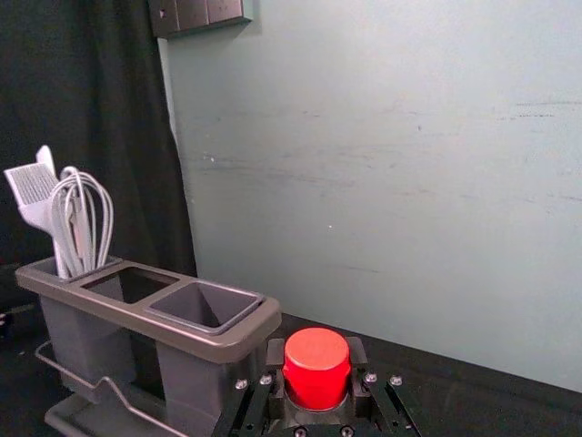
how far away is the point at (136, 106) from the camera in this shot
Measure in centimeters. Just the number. 84.7
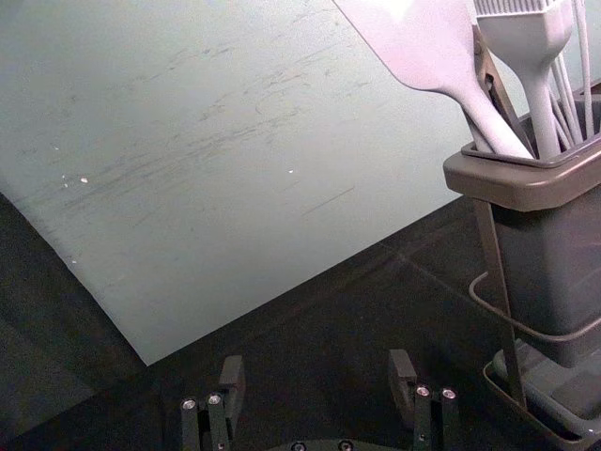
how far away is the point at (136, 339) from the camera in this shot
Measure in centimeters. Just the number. 68.9
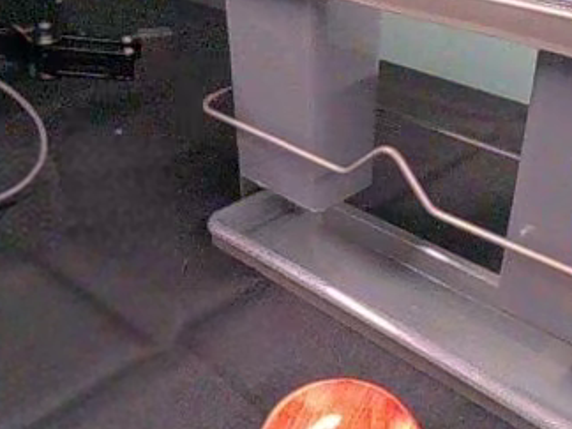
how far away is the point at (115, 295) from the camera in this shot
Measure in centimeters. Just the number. 34.7
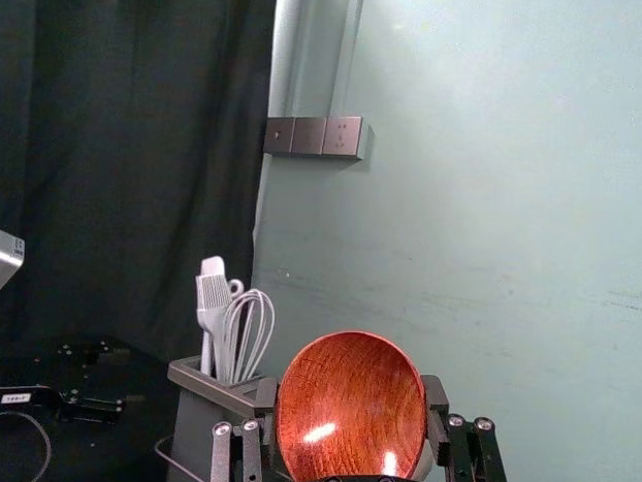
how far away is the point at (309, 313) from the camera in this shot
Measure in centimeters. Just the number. 95.4
